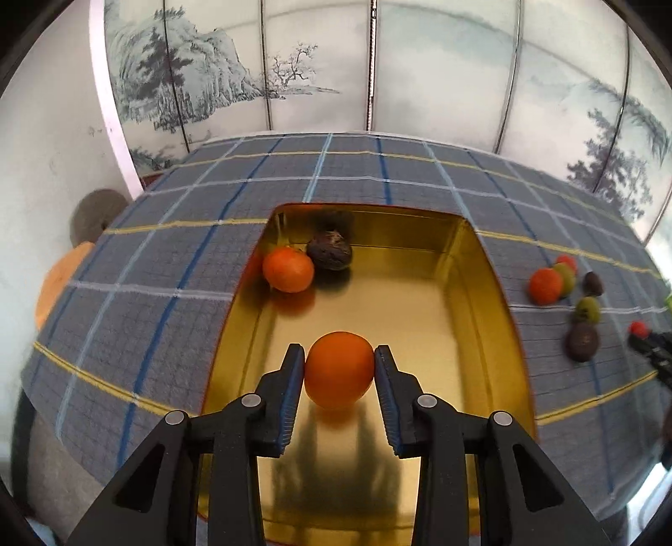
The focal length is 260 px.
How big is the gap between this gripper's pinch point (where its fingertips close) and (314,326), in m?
0.064

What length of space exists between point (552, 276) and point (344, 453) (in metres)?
0.237

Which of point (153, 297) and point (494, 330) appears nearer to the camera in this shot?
point (494, 330)

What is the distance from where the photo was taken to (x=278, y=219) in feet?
0.690

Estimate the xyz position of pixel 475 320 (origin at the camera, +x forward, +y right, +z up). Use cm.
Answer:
(18.6, 11.1, -2.9)

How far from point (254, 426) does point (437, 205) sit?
32.1cm

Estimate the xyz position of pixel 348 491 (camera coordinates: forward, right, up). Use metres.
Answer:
(0.117, 0.007, -0.123)

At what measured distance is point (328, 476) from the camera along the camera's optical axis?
0.405ft

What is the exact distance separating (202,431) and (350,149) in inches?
18.78

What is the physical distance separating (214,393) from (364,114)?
932 millimetres

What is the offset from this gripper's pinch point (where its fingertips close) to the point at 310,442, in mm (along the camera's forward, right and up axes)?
(8, -16, -63)

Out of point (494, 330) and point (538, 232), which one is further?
point (538, 232)

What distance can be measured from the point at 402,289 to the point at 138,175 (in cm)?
177.8

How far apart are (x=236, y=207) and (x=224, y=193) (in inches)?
2.03

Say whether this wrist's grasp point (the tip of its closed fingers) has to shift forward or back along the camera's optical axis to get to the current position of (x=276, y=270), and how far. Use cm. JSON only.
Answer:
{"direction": "forward", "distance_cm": 5.4}

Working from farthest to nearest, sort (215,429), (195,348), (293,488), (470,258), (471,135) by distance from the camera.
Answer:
(471,135), (470,258), (195,348), (293,488), (215,429)

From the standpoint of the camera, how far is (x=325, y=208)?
0.707 ft

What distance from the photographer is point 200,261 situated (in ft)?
0.783

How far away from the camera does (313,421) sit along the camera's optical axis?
14.7cm

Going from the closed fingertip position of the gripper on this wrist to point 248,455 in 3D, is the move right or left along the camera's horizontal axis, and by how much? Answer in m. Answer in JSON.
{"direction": "left", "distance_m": 0.022}

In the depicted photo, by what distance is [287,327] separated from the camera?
0.631ft

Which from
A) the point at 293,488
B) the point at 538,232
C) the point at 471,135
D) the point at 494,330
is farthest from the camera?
the point at 471,135

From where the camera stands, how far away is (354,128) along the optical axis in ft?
2.687

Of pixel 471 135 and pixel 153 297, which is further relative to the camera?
pixel 471 135

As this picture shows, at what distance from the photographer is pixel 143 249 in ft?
0.839

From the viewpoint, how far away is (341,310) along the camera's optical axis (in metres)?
0.203

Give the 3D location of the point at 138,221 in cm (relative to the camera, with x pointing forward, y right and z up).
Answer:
(29.9, -30.3, 9.7)
